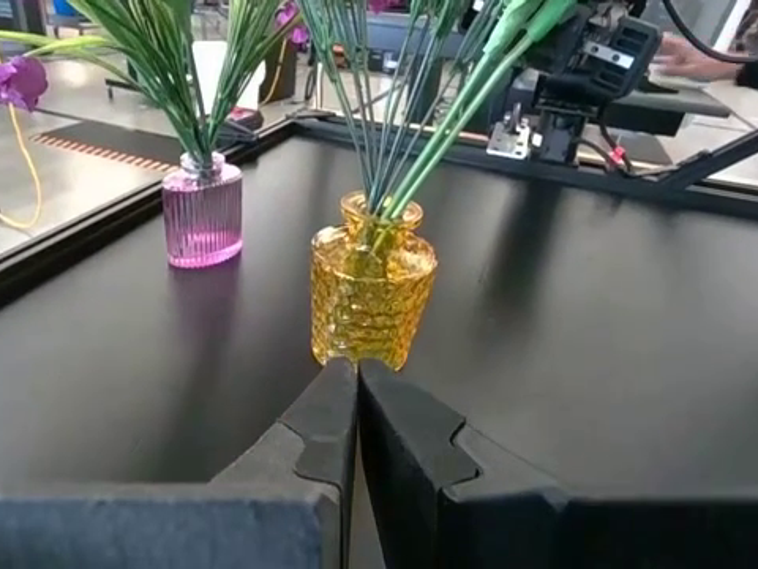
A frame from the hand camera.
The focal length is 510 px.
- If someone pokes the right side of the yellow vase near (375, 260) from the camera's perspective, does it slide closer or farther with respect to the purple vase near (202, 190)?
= closer
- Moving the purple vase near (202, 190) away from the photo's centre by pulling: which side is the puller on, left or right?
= left
